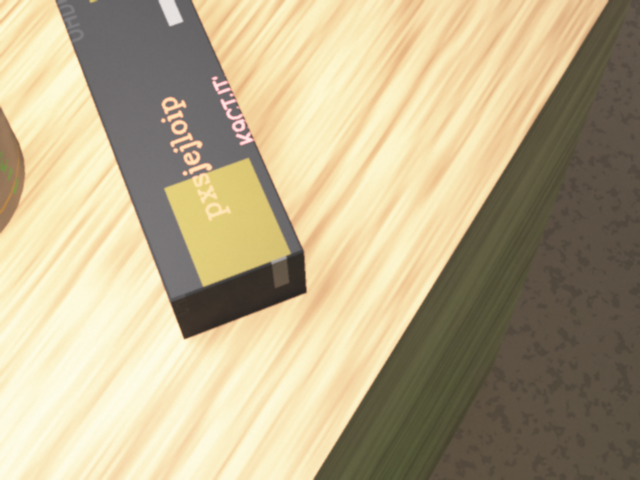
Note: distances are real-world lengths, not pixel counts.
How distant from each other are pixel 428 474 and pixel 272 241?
0.668 metres

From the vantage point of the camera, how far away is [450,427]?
38.39 inches

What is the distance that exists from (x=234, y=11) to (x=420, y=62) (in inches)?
3.40

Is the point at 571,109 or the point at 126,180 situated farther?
the point at 571,109

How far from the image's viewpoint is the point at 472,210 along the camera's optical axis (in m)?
0.450

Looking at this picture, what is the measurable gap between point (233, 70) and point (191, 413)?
0.504ft

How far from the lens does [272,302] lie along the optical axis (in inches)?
16.90

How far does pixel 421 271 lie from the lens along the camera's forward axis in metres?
0.439

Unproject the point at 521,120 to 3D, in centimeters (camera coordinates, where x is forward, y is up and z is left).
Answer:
(46.8, 5.0, -8.5)

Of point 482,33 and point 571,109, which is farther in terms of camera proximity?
point 571,109

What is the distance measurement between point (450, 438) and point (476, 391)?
5.1 centimetres

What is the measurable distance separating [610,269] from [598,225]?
0.052m

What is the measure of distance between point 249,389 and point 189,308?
41 mm

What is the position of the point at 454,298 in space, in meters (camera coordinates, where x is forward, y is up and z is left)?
(0.525, -0.028, -0.063)

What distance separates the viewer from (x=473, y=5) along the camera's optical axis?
49.5cm

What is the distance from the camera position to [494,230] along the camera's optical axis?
536mm

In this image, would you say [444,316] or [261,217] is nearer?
[261,217]

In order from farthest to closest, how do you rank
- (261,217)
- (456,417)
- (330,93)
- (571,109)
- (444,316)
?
1. (456,417)
2. (571,109)
3. (444,316)
4. (330,93)
5. (261,217)

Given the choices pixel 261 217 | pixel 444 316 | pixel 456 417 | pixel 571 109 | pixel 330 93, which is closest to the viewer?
pixel 261 217

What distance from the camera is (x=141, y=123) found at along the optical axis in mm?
424

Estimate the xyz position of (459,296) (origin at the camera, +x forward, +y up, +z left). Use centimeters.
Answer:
(54.0, -2.7, -6.8)

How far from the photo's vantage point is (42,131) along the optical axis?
1.541 feet

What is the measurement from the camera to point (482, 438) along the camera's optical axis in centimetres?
108.7
